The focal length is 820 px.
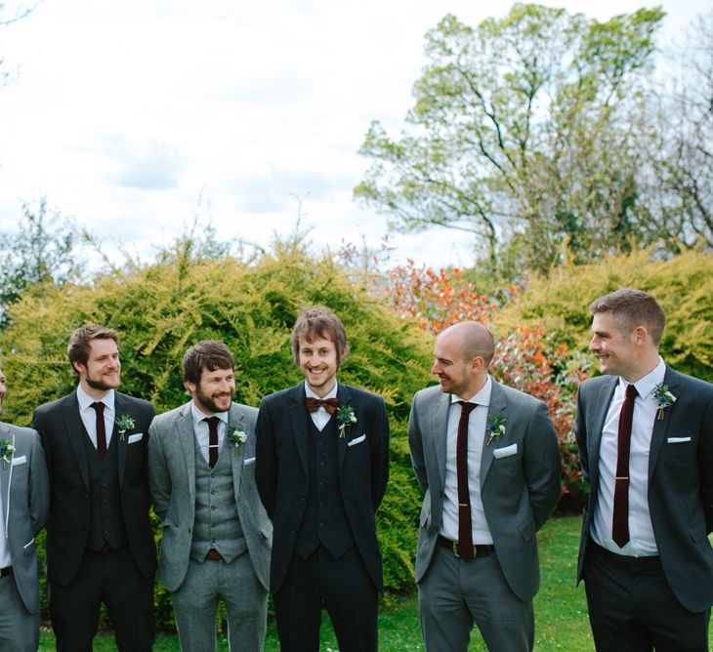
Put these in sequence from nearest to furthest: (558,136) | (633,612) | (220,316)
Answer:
(633,612), (220,316), (558,136)

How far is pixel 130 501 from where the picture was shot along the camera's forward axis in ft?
16.5

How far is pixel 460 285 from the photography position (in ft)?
51.1

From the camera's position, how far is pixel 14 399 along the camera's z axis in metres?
7.07

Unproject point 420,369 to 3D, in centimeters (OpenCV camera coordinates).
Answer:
(63, 43, 807)

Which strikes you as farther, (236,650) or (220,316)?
(220,316)

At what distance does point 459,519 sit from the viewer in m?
4.55

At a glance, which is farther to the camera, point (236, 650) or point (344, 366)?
point (344, 366)

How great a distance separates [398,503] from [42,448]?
11.0 ft

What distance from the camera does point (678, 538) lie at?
14.0 ft

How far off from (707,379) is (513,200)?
57.2 feet

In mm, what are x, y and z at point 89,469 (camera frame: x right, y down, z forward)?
(-1631, 880, 4977)

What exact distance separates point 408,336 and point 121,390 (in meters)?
2.97

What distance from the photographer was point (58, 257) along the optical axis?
56.3 feet

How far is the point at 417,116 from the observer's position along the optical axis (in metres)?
34.2

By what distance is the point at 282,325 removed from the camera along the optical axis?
757cm

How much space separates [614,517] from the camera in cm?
438

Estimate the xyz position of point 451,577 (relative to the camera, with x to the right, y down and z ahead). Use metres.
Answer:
(0.53, 1.41, 4.55)

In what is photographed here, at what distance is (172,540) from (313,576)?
0.94 meters

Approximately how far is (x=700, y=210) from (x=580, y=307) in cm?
1720

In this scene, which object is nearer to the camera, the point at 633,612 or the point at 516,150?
the point at 633,612

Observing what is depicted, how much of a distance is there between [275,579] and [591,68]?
3201 cm

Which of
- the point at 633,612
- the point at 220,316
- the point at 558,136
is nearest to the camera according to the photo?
the point at 633,612
